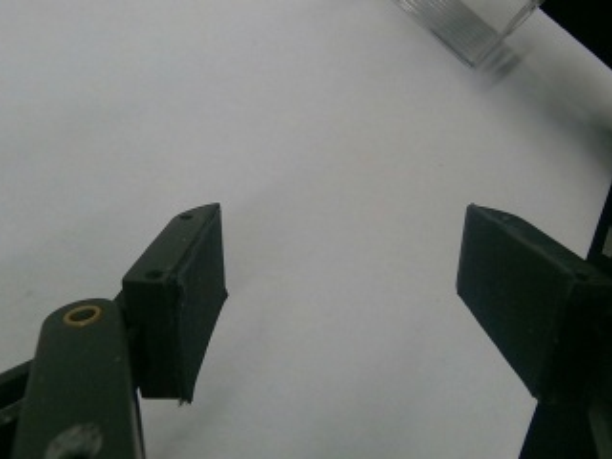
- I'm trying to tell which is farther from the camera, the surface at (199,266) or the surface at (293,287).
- the surface at (293,287)
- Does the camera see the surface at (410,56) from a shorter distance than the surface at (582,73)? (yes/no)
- yes
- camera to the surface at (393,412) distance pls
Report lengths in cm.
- 17 cm
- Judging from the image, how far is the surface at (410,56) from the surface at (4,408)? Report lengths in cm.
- 33 cm
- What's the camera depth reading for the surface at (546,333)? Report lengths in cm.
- 8 cm
